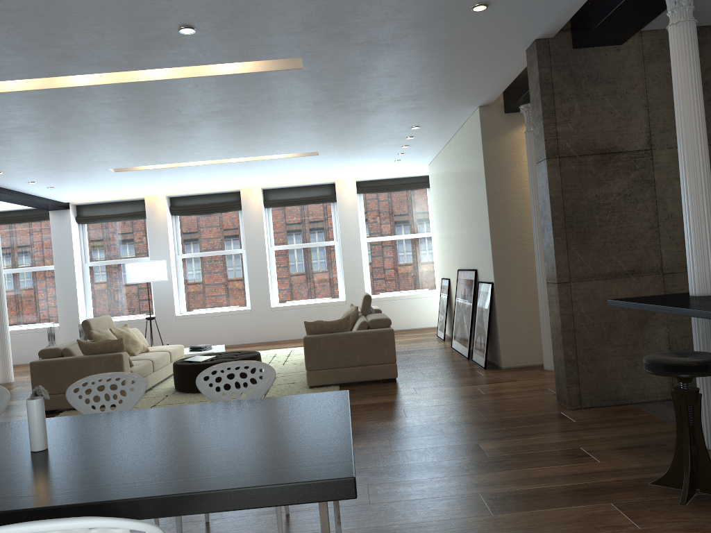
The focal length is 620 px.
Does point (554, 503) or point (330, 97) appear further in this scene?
point (330, 97)

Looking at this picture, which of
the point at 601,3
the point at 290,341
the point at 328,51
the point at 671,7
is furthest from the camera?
the point at 290,341

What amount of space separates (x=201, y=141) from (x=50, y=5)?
3910 millimetres

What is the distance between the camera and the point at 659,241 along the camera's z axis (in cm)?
497

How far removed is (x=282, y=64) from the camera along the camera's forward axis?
5.16 meters

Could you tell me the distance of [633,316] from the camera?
4.96 meters

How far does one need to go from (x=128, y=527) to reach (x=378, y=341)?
5511 millimetres

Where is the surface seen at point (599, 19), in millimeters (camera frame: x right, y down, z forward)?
(1761, -1786, 4443)

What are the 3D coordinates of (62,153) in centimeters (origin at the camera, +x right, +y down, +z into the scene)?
(-359, -138, 753)

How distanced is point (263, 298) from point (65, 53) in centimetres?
781

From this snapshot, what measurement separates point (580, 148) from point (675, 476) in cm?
270

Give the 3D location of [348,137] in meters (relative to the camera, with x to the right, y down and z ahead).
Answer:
(-0.09, -1.69, 8.07)

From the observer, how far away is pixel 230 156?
861 cm

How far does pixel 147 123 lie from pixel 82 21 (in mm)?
2647

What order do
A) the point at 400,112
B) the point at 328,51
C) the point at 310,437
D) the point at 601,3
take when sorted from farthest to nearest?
1. the point at 400,112
2. the point at 328,51
3. the point at 601,3
4. the point at 310,437

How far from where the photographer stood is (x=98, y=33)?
13.5 ft

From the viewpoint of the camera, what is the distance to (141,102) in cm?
572

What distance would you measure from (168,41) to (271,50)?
76 centimetres

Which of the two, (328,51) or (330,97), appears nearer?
(328,51)

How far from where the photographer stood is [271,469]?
70.0 inches

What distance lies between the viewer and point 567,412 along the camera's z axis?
4.88 metres

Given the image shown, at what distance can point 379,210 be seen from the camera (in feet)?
40.5

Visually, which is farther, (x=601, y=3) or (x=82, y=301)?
(x=82, y=301)
